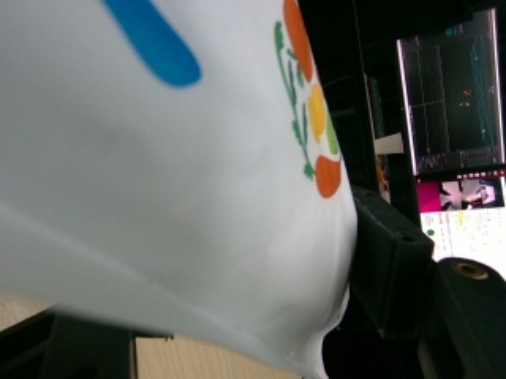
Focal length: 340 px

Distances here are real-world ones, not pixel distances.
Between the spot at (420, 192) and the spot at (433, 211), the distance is 11 centimetres.
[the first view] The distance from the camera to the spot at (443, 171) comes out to 170 centimetres.
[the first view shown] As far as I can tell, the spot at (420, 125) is 169 centimetres from the camera.
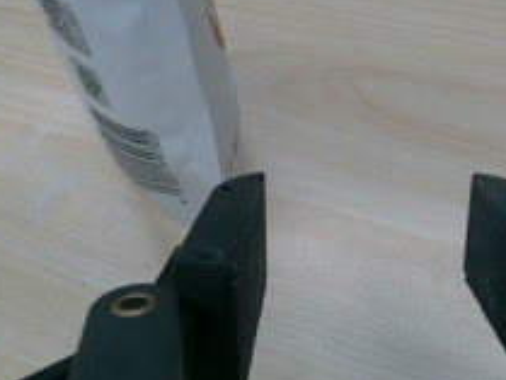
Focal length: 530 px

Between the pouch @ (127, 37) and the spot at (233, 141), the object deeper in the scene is the spot at (233, 141).
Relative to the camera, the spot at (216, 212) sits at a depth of 9 centimetres.
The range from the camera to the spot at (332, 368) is 15 centimetres.
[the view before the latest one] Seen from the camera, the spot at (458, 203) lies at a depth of 169 centimetres.
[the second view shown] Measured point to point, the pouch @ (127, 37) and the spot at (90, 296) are 9 centimetres apart.
